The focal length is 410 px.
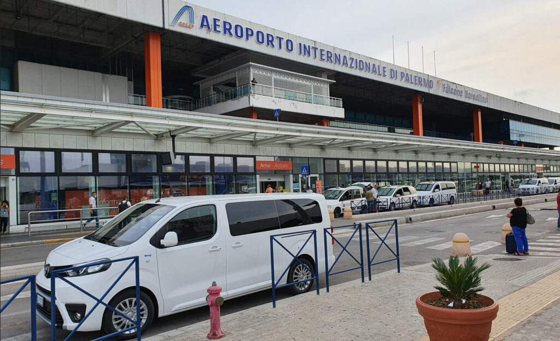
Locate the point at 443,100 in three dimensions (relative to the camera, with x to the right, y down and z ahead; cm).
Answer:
(2141, -914, 5319)

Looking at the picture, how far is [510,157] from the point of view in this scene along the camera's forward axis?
57.6m

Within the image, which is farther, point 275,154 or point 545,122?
point 545,122

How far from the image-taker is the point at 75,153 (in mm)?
20766

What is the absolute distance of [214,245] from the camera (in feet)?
21.9

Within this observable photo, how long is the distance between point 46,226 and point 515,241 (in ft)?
63.9

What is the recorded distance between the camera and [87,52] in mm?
30453

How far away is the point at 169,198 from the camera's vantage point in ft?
24.7

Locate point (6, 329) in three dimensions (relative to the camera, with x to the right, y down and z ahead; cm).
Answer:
(-425, 247, 629)

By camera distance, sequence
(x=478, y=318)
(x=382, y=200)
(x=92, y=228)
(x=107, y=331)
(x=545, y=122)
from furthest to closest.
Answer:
(x=545, y=122) → (x=382, y=200) → (x=92, y=228) → (x=107, y=331) → (x=478, y=318)

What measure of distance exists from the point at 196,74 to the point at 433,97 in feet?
99.7

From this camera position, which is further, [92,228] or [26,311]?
[92,228]

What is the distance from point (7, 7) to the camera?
78.8ft

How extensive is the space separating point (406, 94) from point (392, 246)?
38.5 m

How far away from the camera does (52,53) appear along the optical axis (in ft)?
95.4

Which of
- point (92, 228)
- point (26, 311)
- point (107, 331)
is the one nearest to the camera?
point (107, 331)

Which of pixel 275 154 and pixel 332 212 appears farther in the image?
pixel 275 154

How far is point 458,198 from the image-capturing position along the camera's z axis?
34.3m

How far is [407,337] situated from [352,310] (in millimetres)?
1253

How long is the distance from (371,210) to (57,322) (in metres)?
22.9

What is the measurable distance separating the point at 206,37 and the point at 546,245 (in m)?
23.7

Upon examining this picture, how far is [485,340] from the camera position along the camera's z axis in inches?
157

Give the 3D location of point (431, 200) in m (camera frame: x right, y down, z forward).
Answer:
(11.44, 2.30, 30.67)
